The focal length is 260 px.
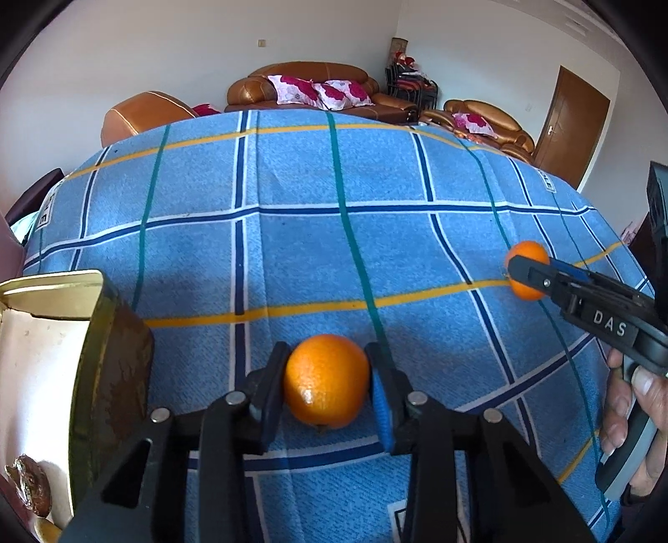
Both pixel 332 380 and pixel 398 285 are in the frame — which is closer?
pixel 332 380

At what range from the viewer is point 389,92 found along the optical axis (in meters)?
2.884

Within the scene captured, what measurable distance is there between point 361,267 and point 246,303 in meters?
0.075

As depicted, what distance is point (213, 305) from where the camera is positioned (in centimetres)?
13.8

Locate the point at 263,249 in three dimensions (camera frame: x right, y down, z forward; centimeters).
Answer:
(-4.1, -2.3, 15.9)

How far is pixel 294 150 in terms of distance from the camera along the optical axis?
0.184m

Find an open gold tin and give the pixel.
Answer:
(95, 355)

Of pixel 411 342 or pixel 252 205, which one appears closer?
pixel 411 342

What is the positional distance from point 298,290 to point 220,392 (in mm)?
72

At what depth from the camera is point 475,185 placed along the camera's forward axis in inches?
8.06

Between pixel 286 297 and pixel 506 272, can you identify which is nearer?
pixel 286 297

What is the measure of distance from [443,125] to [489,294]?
317.1cm

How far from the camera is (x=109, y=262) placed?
5.65 inches

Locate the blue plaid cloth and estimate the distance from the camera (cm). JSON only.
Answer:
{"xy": [292, 251], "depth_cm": 16.2}

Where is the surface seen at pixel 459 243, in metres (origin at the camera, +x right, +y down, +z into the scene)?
(0.110, -0.035, 0.189)

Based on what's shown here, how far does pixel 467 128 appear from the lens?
225.1 centimetres

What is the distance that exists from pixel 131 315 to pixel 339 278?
12.1 centimetres

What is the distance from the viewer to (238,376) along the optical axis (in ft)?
0.379

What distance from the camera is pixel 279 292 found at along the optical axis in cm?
14.6
